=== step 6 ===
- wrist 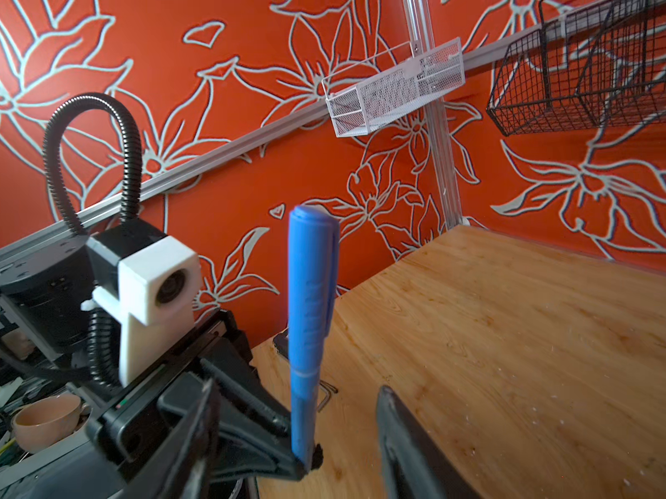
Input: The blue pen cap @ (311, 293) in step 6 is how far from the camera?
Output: 87 mm.
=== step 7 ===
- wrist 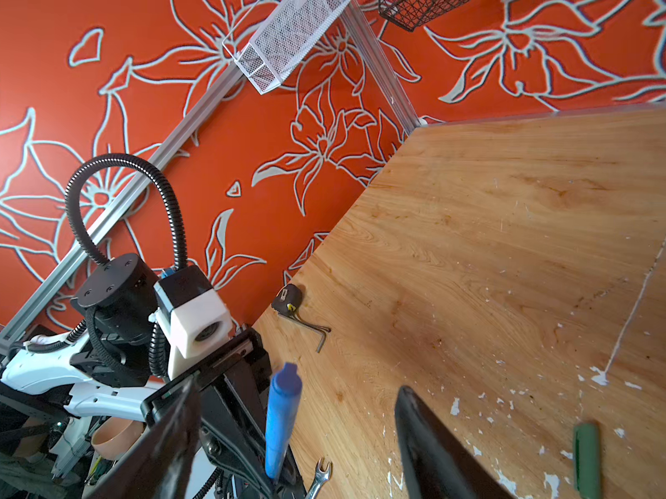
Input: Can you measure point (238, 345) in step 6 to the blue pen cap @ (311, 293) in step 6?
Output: 147 mm.
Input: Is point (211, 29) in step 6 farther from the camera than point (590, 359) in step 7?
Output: Yes.
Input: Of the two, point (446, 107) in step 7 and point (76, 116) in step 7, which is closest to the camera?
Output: Point (76, 116) in step 7.
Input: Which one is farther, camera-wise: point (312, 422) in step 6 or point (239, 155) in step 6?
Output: Point (239, 155) in step 6.
